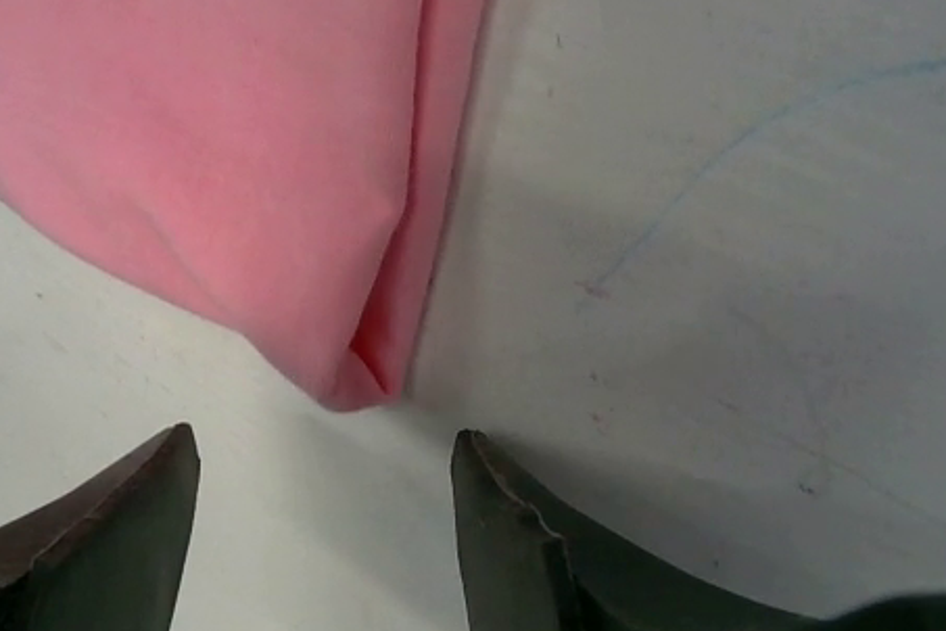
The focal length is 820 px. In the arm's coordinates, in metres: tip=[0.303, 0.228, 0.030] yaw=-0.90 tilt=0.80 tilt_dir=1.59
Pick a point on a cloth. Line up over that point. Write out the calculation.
Cloth: pixel (195, 53)
Spot straight below the gripper: (380, 415)
Gap right in the image: about -0.033 m
Gap up in the image: about 0.066 m
Image right, in the arm's axes = (cos(yaw), sin(yaw)) = (cos(-0.90), sin(-0.90)) = (0.622, -0.783)
Image up, in the arm's axes = (-sin(yaw), cos(yaw)) = (0.783, 0.622)
Move = gap right * image right + gap up * image up = -0.033 * (0.622, -0.783) + 0.066 * (0.783, 0.622) = (0.031, 0.067) m
Goal = tip + move = (0.303, 0.228) + (0.031, 0.067) = (0.334, 0.295) m
Length of the move = sqrt(0.031^2 + 0.067^2) = 0.074 m
Lined up before moving (within 0.02 m)? 0.074 >= 0.02, so no
